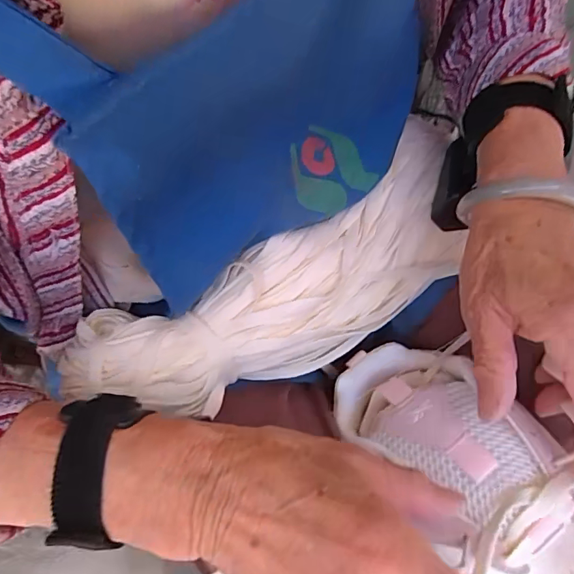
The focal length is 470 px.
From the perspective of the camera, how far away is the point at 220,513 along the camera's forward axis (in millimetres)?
185

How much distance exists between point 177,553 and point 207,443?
0.147ft

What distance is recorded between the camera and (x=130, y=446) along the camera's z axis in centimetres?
19.3

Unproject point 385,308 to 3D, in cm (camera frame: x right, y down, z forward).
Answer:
(6.9, 1.5, 32.7)

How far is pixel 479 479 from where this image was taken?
0.233m

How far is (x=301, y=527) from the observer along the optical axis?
0.176 meters

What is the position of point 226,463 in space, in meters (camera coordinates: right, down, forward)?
(-0.025, 0.073, 0.193)

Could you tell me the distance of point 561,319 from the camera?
0.210m

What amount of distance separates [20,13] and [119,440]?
0.157 m

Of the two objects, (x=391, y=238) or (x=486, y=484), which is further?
(x=391, y=238)

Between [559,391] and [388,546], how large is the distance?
0.155 meters

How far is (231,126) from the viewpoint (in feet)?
0.795

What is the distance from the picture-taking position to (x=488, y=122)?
0.956 feet

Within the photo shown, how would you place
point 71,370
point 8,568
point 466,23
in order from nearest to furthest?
point 71,370, point 466,23, point 8,568

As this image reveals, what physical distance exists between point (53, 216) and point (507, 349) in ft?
0.758

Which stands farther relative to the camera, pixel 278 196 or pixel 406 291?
pixel 406 291

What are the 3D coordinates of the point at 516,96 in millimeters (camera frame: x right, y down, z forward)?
(138, -114, 280)

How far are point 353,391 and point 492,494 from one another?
0.359 ft

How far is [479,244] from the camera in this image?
24.9 cm

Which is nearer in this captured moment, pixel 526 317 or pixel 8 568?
pixel 526 317

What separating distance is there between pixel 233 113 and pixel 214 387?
0.522 ft

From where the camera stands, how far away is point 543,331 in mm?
218

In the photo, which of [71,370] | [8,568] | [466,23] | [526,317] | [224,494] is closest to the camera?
[224,494]
